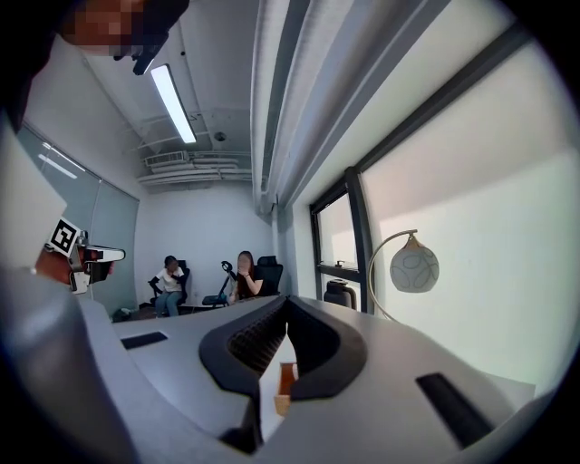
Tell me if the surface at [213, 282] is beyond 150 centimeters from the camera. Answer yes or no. Yes.
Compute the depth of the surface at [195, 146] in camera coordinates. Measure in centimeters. Approximately 220 centimeters.
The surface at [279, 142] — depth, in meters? Approximately 0.98 meters.
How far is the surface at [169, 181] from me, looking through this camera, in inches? Approximately 87 inches.
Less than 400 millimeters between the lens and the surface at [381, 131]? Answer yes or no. No.
